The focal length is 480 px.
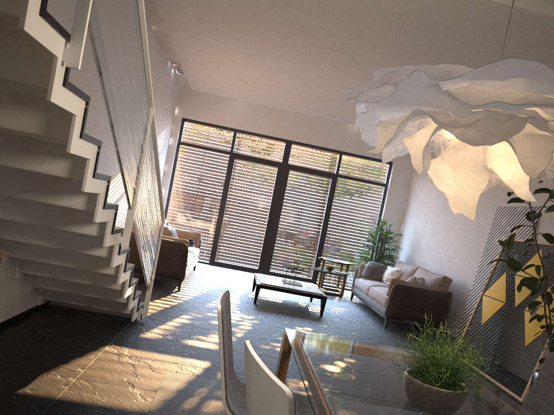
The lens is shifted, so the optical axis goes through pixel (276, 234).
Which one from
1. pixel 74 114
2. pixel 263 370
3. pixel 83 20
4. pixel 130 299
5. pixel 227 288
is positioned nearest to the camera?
pixel 263 370

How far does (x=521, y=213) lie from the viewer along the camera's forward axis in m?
5.97

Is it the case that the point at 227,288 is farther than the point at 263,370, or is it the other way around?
the point at 227,288

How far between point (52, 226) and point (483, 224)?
228 inches

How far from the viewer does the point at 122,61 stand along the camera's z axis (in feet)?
8.16

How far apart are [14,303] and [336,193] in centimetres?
736

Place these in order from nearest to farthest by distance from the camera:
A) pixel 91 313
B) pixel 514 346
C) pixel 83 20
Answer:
pixel 83 20 < pixel 91 313 < pixel 514 346

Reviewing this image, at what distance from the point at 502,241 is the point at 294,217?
5.55 meters

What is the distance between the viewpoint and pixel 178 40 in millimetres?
6612

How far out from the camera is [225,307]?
2221 mm

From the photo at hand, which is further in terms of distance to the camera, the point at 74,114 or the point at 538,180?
the point at 538,180

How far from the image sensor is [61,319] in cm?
439

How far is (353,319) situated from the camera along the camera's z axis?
23.5 ft

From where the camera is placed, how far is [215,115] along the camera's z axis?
32.4 ft

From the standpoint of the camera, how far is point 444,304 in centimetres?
695

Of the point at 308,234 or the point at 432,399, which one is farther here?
the point at 308,234

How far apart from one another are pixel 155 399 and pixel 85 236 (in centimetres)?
123

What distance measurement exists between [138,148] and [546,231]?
15.1 feet

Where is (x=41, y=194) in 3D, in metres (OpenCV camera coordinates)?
(-1.36, -0.23, 2.77)

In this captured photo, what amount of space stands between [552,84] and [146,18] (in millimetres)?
5906

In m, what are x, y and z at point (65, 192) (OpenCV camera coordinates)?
(-1.23, -0.24, 2.78)

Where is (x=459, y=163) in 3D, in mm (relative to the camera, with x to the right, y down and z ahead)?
(623, -241, 1638)

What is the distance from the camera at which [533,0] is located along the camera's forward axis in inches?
158
